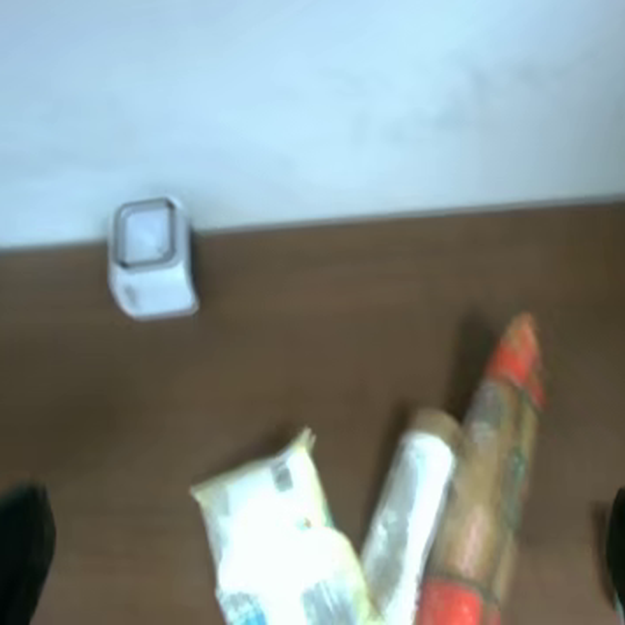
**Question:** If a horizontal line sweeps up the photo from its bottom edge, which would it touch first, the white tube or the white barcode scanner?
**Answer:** the white tube

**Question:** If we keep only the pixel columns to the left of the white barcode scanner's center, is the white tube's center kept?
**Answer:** no

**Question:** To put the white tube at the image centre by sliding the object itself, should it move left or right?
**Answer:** left

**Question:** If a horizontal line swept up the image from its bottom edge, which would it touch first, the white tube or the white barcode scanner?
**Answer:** the white tube

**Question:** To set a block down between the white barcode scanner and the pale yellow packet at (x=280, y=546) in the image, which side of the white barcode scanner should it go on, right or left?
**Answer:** right

